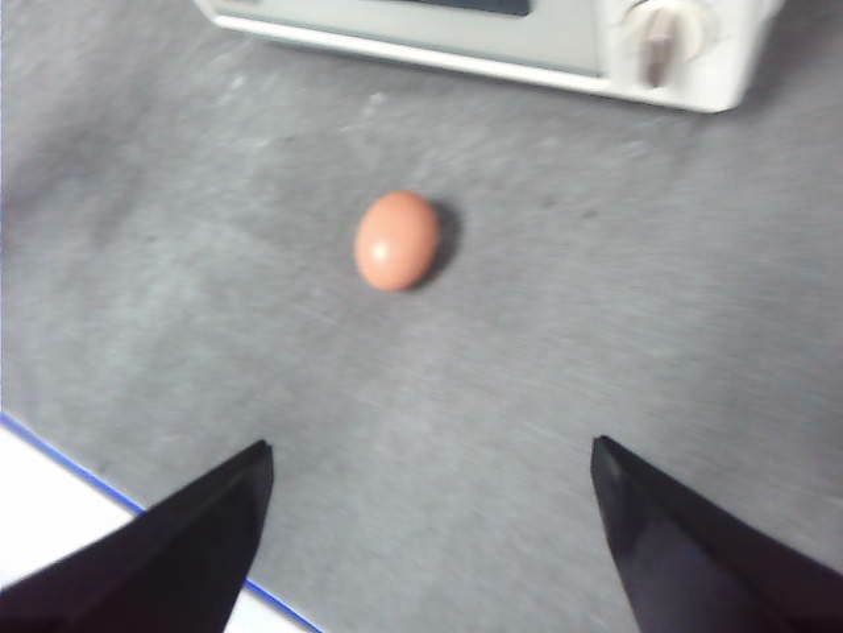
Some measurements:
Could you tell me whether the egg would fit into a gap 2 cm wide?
no
